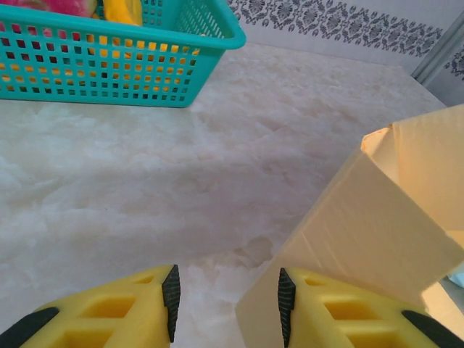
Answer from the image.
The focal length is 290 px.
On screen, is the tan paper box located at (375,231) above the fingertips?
Yep.
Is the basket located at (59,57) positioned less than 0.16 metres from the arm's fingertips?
Nope.
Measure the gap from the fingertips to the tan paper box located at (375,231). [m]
0.047
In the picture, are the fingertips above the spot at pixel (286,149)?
Nope.
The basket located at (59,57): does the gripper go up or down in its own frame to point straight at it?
up
